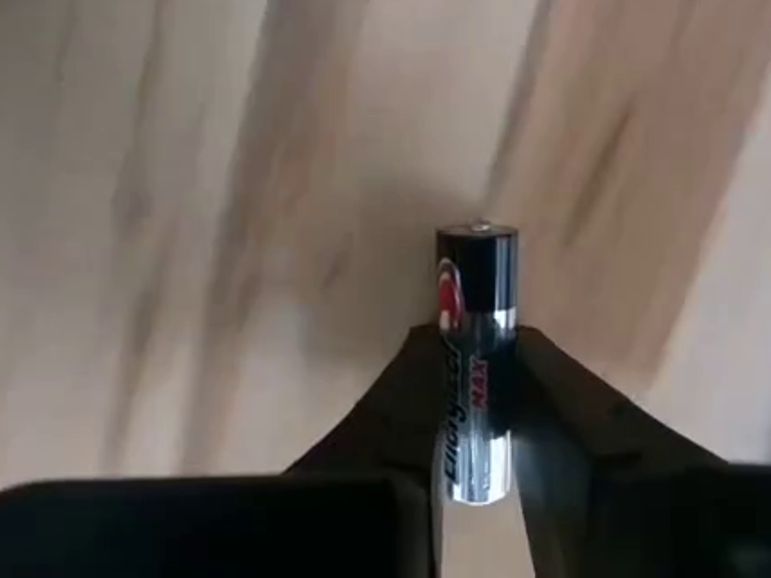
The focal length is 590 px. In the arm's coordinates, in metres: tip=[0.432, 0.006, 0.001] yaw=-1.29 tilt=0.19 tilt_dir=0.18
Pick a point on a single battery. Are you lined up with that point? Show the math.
Single battery: at (478, 353)
Spot straight below the gripper: (477, 356)
Error right in the image: about -0.002 m
Error up in the image: about 0.006 m
Image right, in the arm's axes = (cos(yaw), sin(yaw)) = (cos(-1.29), sin(-1.29)) = (0.277, -0.961)
Image up, in the arm's axes = (-sin(yaw), cos(yaw)) = (0.961, 0.277)
Move = error right * image right + error up * image up = -0.002 * (0.277, -0.961) + 0.006 * (0.961, 0.277) = (0.005, 0.004) m
Goal = tip + move = (0.432, 0.006) + (0.005, 0.004) = (0.437, 0.010) m
Length of the move = sqrt(0.005^2 + 0.004^2) = 0.006 m
Lined up (within 0.02 m)? 0.006 < 0.02, so yes
